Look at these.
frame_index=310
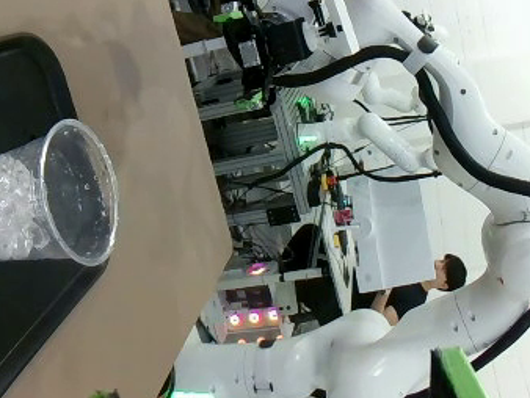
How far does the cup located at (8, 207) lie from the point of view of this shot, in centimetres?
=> 31.7
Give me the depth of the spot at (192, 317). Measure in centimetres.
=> 85.4
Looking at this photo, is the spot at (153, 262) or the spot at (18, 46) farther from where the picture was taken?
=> spot at (153, 262)
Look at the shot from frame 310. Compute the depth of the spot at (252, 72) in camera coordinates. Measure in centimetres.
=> 64.6
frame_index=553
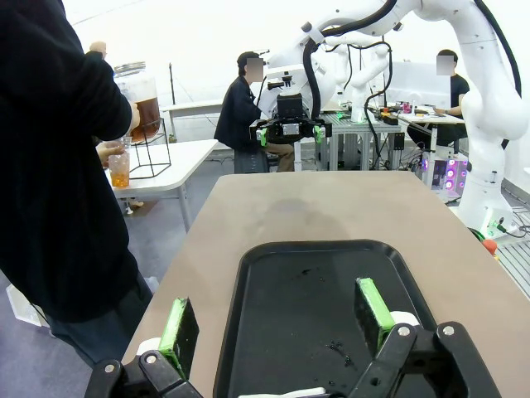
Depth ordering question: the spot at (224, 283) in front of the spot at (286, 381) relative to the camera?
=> No
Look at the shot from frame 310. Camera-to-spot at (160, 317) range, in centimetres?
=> 74.6
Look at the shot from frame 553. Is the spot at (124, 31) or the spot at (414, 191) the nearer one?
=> spot at (414, 191)
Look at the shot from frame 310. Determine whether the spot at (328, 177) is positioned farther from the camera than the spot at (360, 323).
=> Yes
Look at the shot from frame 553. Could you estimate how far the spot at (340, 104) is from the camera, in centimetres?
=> 288.8
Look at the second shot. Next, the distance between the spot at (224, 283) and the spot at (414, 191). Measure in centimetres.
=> 56.5
